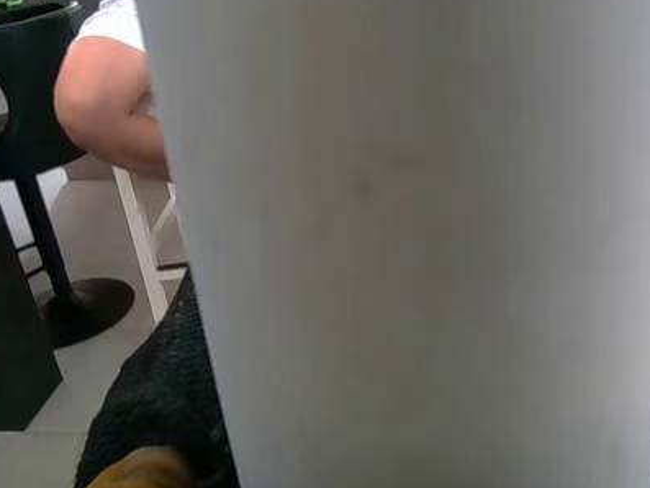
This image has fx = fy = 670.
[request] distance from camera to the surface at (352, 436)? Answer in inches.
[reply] 2.1
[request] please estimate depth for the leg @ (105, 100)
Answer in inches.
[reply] 34.2
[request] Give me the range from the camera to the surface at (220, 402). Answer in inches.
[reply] 2.4
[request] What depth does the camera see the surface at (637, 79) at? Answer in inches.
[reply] 1.9
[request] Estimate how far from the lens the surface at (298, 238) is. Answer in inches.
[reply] 2.1
